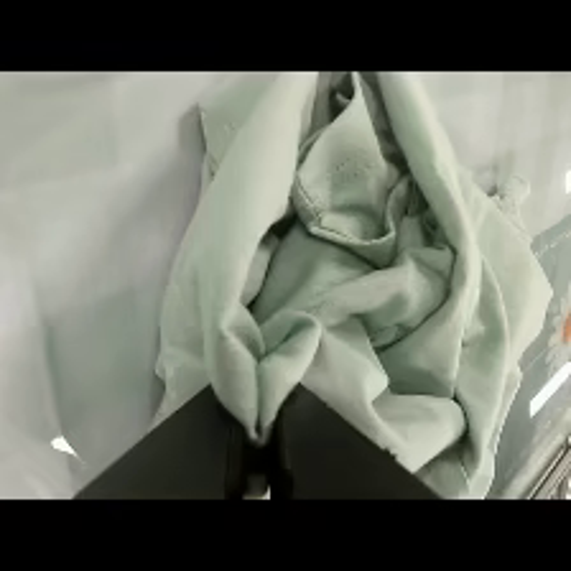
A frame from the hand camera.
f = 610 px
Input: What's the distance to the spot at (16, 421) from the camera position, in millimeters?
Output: 183 millimeters
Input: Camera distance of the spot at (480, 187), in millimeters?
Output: 391 millimeters
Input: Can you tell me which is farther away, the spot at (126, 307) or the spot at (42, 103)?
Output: The spot at (126, 307)
